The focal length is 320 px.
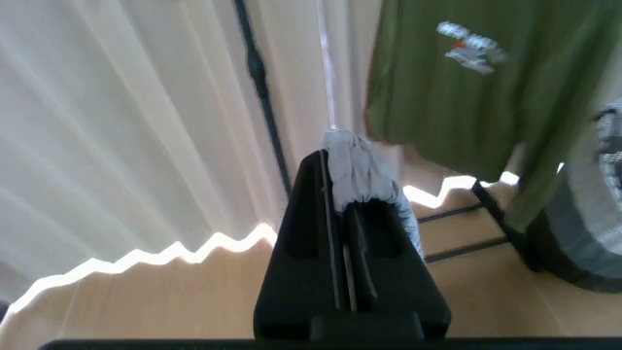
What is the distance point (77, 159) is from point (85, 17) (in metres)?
0.437

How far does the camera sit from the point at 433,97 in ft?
2.606

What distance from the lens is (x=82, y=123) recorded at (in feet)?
2.768

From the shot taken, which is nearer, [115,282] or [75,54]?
[75,54]

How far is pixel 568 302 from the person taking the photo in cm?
95.2

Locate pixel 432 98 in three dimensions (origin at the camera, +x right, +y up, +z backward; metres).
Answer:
(0.321, 0.194, -0.799)

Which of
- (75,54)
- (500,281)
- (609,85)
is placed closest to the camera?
(609,85)

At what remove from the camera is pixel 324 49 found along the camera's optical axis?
0.792 meters

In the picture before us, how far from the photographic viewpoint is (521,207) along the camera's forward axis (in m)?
0.747

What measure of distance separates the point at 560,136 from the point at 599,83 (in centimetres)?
11.5

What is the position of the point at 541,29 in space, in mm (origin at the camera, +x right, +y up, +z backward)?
(410, 254, -541)

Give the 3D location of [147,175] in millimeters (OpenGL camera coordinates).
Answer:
(-515, -3, -1008)

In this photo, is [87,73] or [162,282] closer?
[87,73]

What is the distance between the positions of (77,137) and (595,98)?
3.886 feet

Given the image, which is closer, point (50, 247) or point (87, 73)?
point (87, 73)

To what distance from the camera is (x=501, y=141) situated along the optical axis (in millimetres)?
713

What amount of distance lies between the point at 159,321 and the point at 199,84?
840mm

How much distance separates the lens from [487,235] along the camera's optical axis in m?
1.153

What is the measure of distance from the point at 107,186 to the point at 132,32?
1.748 ft

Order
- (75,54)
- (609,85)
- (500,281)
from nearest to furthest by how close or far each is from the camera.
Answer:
(609,85) → (75,54) → (500,281)

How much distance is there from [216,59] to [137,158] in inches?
16.27

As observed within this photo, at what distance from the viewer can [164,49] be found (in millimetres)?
747

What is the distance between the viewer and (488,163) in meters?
0.779
